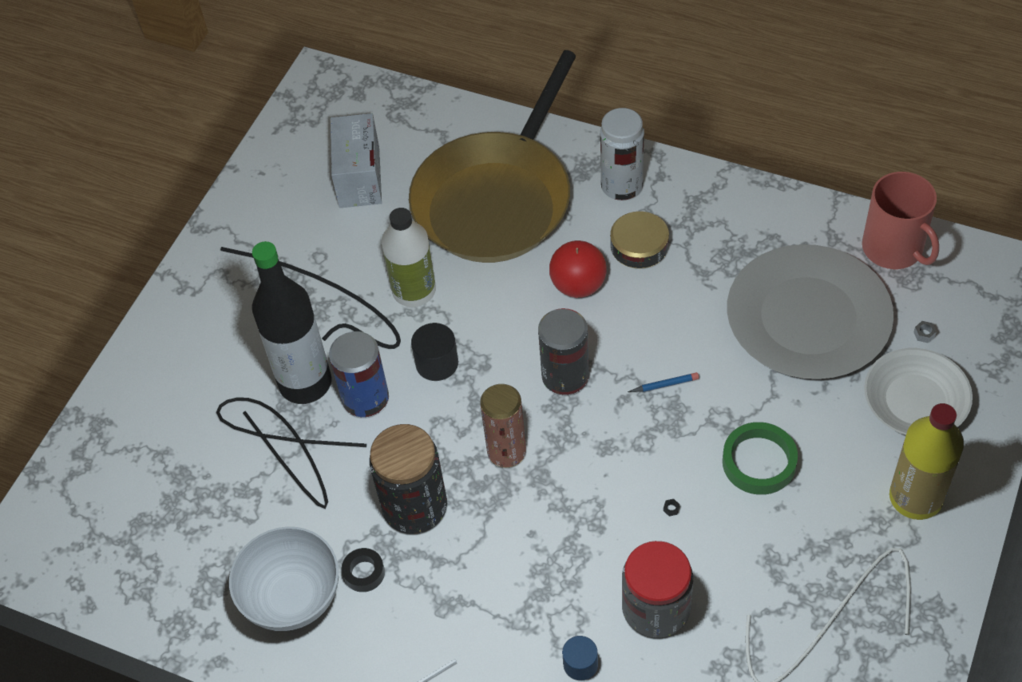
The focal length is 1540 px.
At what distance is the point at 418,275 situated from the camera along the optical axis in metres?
2.17

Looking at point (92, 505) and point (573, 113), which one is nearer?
point (92, 505)

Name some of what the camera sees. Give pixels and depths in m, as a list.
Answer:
- plate [915,387]: 2.092 m
- cylinder [580,658]: 1.865 m

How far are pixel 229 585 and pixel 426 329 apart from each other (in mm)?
448

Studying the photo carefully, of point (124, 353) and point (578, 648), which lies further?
point (124, 353)

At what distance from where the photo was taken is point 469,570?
198.2 centimetres

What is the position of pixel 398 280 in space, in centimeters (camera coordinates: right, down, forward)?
(-15.9, -8.5, 217.4)

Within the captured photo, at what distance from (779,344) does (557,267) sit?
32.8 centimetres

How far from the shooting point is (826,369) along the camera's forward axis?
2.10 meters

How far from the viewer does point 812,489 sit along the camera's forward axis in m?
2.02

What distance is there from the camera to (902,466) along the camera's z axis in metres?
1.92

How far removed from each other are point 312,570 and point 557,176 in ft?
2.32

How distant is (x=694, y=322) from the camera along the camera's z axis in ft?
7.15

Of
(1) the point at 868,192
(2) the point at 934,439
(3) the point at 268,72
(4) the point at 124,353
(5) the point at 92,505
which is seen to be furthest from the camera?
(3) the point at 268,72

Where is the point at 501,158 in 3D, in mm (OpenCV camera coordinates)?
(-15, -280, 2356)

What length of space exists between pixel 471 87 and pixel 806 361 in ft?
4.58

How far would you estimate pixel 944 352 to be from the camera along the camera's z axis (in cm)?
212.6

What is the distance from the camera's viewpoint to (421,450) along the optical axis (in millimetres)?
1917
